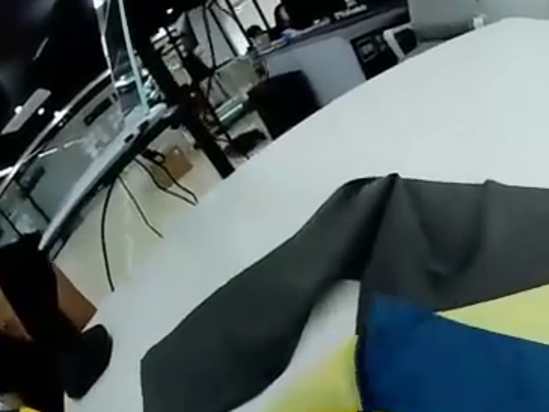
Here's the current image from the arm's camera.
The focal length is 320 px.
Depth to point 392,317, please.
12.8 centimeters.
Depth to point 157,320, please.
26.4 centimeters.
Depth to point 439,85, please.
35.0 centimeters.
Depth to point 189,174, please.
353.9 centimeters.
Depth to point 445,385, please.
9.7 centimeters.
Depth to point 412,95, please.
35.6 centimeters.
